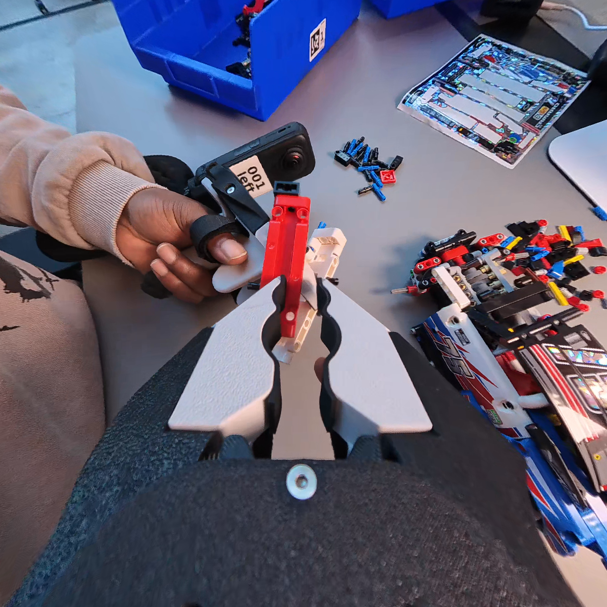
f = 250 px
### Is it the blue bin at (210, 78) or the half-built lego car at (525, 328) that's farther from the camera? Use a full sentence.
When the blue bin at (210, 78) and the half-built lego car at (525, 328) are compared by camera distance, the farther is the blue bin.

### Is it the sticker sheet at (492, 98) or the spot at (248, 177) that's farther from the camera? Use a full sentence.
When the sticker sheet at (492, 98) and the spot at (248, 177) are compared by camera distance, the farther is the sticker sheet at (492, 98).

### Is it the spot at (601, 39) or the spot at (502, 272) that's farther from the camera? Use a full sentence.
When the spot at (601, 39) and the spot at (502, 272) are compared by camera distance, the farther is the spot at (601, 39).

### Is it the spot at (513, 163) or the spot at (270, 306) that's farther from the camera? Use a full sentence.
When the spot at (513, 163) and the spot at (270, 306) are compared by camera distance, the farther is the spot at (513, 163).

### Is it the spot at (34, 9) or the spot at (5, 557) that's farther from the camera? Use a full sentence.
When the spot at (34, 9) and the spot at (5, 557) are compared by camera distance, the farther is the spot at (34, 9).

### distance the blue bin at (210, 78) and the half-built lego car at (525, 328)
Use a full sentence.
The real-world distance between the blue bin at (210, 78) and the half-built lego car at (525, 328) is approximately 0.408 meters.

